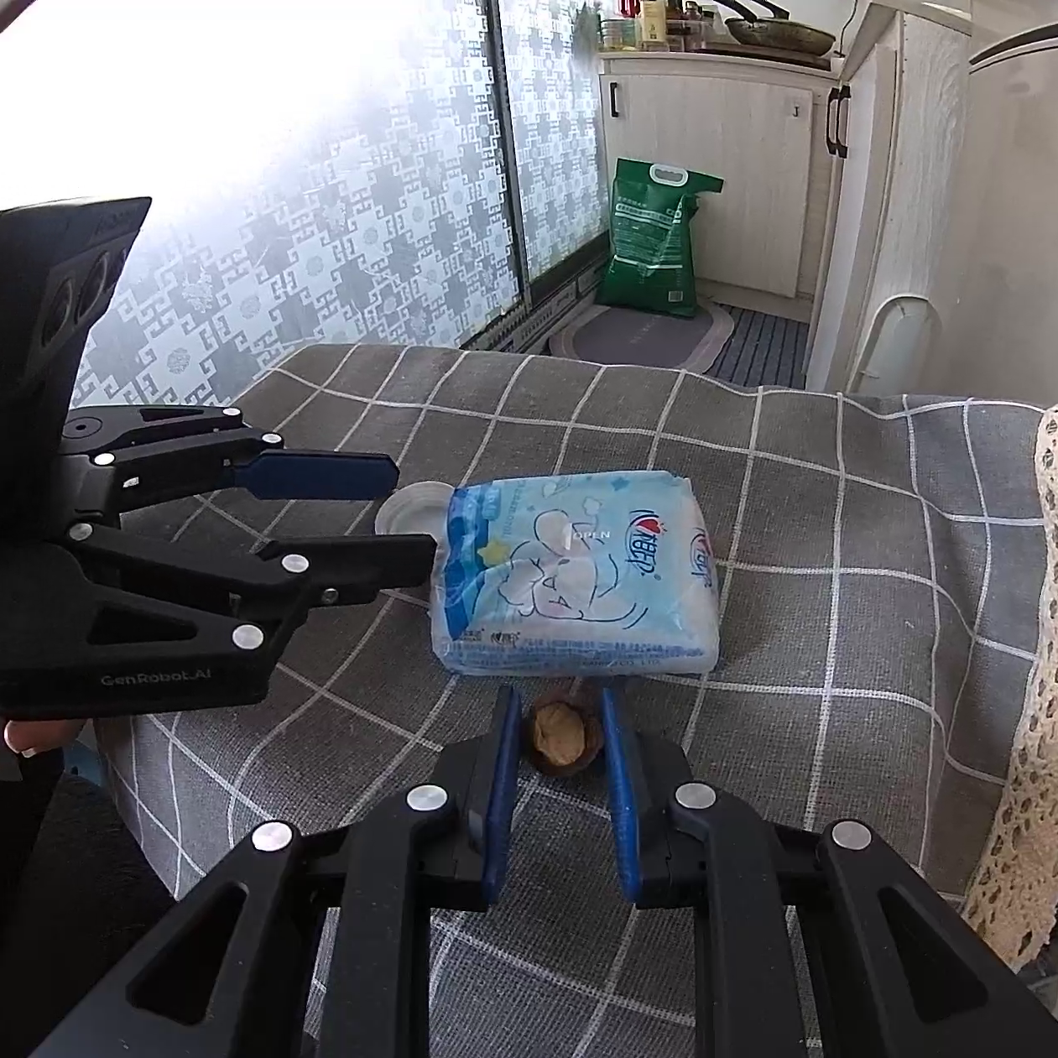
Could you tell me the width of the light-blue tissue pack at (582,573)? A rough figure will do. 8 centimetres.
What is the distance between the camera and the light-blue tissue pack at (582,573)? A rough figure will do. 13 centimetres.
